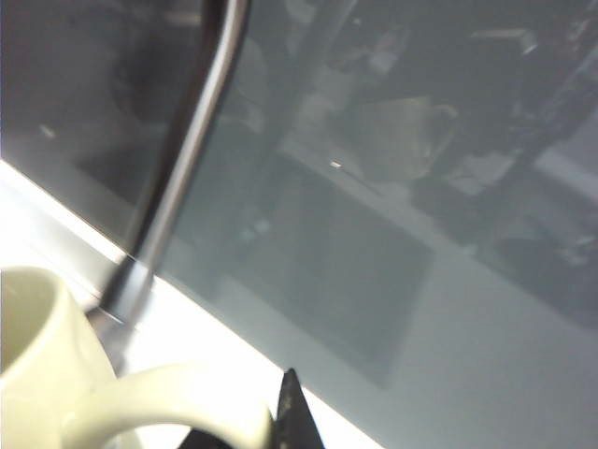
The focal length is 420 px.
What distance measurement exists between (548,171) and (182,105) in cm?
21.9

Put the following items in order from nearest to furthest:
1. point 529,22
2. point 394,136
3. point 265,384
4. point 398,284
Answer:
point 529,22
point 394,136
point 398,284
point 265,384

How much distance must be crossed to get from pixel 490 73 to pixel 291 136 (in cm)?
13.3

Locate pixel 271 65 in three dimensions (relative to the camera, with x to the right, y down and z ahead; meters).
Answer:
(-0.023, -0.109, 0.293)

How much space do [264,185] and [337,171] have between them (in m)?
0.062

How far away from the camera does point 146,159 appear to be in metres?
0.366

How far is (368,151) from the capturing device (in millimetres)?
289

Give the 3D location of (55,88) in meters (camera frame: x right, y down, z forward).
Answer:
(-0.218, -0.118, 0.374)

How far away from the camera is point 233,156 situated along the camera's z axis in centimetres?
33.4

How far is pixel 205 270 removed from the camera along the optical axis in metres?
0.388

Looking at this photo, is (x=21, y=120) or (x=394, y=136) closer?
(x=394, y=136)

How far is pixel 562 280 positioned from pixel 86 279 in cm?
40.7

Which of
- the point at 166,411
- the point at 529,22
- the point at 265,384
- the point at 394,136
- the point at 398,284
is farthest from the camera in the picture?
the point at 265,384

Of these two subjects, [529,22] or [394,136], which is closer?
[529,22]

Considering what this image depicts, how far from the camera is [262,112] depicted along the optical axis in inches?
12.18

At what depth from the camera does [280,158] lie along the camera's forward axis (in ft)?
1.040

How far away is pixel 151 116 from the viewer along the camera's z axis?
0.347m

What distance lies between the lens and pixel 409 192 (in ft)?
0.949

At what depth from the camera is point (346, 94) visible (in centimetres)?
28.1

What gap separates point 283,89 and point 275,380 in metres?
0.249

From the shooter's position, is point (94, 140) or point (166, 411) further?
point (94, 140)

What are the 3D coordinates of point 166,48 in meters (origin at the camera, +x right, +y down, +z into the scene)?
(-0.103, -0.130, 0.318)

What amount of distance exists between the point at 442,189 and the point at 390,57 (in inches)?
3.55
